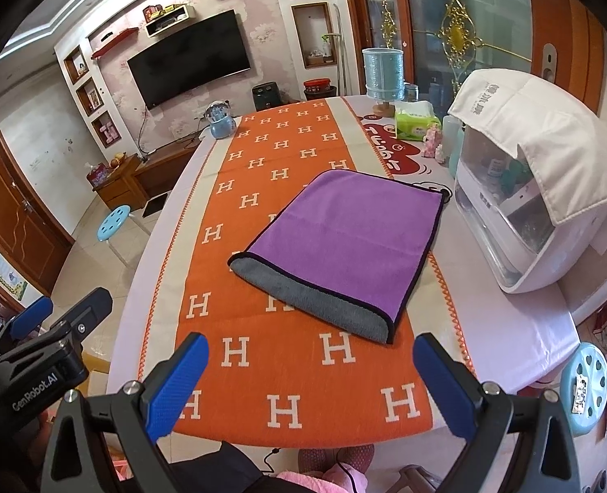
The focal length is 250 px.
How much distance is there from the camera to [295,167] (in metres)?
0.627

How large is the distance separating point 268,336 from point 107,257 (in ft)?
7.966

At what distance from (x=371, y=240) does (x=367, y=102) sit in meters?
0.767

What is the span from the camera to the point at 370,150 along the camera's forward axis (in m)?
0.627

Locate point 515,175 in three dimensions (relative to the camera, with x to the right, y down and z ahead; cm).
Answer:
(35.8, -12.9, 30.1)

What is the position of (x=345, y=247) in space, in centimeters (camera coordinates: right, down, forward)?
(7.2, 0.2, 42.4)

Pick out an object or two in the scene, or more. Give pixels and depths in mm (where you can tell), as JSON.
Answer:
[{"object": "orange H-pattern table runner", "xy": [269, 357], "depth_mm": 328}, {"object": "blue snow globe", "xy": [220, 122], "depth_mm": 849}, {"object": "green tissue pack", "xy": [414, 124], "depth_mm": 599}, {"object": "blue cylinder", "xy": [383, 77], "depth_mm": 648}, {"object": "white appliance", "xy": [527, 193]}, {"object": "purple towel", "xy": [351, 230], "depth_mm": 446}]

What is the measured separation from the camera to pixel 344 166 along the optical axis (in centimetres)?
59.3

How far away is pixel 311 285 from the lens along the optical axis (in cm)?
37.9

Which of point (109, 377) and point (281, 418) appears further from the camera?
point (109, 377)

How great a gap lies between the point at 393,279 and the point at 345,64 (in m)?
2.087

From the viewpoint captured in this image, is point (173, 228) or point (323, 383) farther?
point (173, 228)

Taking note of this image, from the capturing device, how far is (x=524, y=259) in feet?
0.773

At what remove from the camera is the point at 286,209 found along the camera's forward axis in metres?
0.518

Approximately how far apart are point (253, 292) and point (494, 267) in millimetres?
412

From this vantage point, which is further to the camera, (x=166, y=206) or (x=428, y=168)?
(x=166, y=206)

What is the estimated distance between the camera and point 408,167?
21.89 inches

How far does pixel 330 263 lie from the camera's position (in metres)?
0.409
